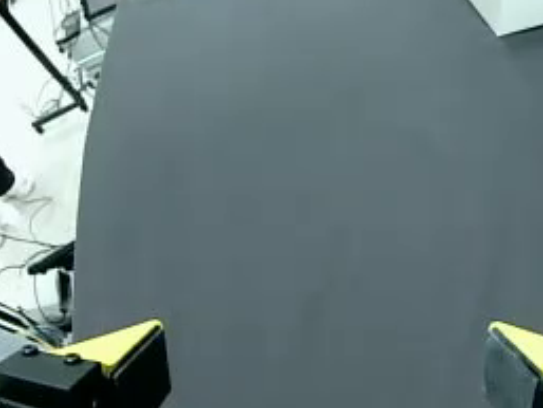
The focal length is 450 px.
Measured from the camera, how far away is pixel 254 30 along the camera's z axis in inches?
28.07

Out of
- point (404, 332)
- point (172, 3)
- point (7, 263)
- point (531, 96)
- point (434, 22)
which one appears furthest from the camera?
point (7, 263)

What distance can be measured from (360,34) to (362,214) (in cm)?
30.3

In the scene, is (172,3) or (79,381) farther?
(172,3)

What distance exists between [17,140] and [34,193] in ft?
1.680

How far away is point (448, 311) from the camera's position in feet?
1.338

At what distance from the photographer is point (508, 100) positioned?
1.609ft

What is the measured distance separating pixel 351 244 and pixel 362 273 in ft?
0.122

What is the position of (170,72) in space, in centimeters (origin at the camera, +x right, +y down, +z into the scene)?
(-18.0, -22.3, 73.3)

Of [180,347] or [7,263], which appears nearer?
[180,347]

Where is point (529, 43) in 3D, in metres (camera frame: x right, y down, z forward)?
(0.360, -0.224, 0.519)

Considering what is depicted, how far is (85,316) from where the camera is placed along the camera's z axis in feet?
1.811

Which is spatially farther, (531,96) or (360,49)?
(360,49)

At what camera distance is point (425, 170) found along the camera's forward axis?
489 millimetres

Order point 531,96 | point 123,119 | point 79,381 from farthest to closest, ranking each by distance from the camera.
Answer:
point 123,119 → point 531,96 → point 79,381

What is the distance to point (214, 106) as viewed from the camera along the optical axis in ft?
2.143

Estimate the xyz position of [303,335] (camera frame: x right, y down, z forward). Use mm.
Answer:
(31, 137, 449)

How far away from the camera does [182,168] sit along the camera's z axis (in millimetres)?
614

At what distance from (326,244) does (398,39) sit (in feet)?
1.082

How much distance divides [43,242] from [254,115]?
1.556m

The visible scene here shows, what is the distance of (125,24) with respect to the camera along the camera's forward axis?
0.883 metres

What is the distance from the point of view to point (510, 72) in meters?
0.509

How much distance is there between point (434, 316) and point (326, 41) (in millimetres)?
437
